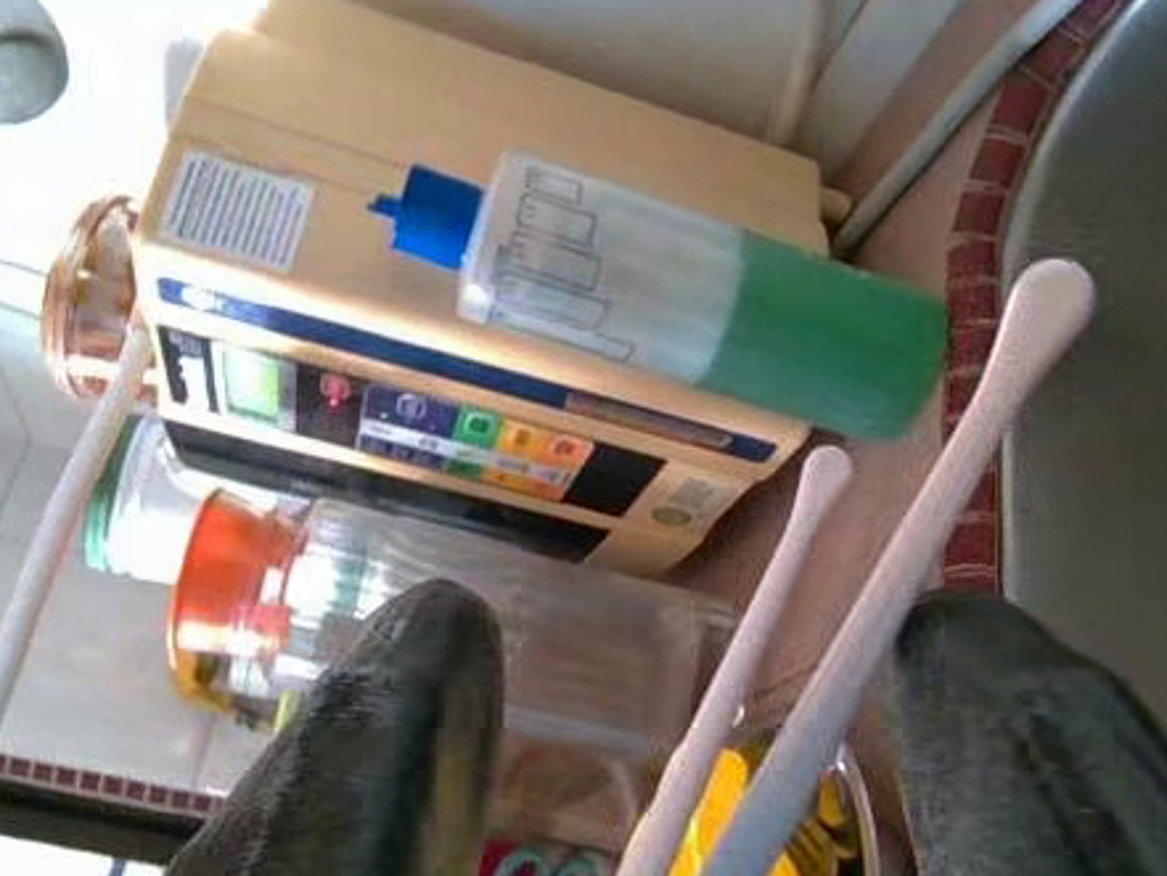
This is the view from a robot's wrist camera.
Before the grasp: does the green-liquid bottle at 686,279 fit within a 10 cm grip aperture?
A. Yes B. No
A. Yes
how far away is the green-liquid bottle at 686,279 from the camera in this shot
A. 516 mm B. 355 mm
B. 355 mm
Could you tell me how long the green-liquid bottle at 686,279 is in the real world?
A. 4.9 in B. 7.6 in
B. 7.6 in
